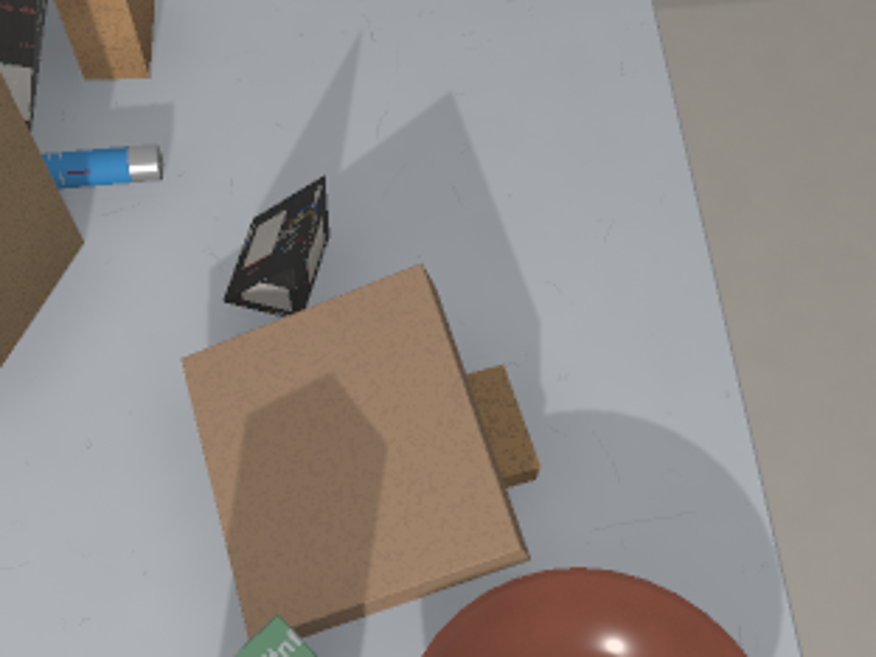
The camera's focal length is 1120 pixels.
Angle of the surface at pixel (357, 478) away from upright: 74 degrees
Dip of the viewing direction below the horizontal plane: 65 degrees
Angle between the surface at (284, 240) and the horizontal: 54 degrees
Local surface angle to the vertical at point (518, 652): 53 degrees
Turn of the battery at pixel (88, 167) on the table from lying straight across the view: 7 degrees
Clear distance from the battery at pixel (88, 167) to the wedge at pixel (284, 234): 0.051 metres
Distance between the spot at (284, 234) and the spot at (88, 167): 0.116 metres
